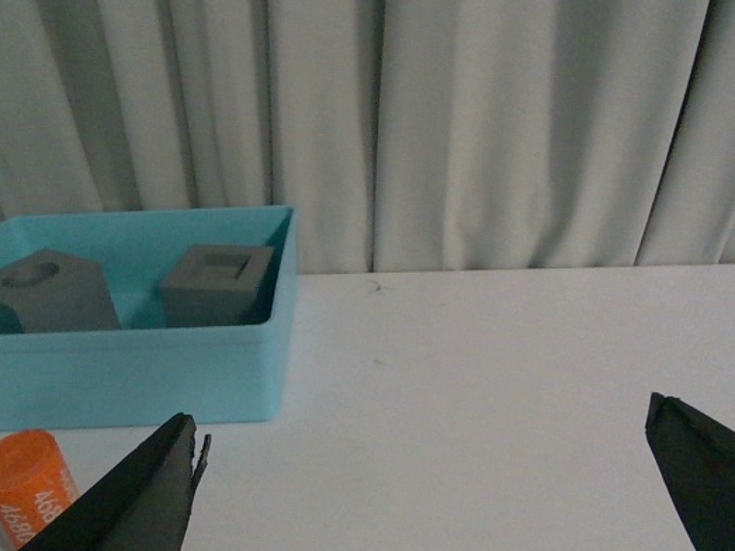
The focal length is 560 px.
From where the picture was taken, point <402, 480> is about four hundred nineteen millimetres away.
Along the camera's viewing axis, point <426, 176> is six hundred twenty-four millimetres out.
The depth gap between point <16, 474> and the farther point <475, 539> is fifty-three millimetres.
Straight-line distance, point <426, 176> to point <96, 246>: three hundred eighty-two millimetres.
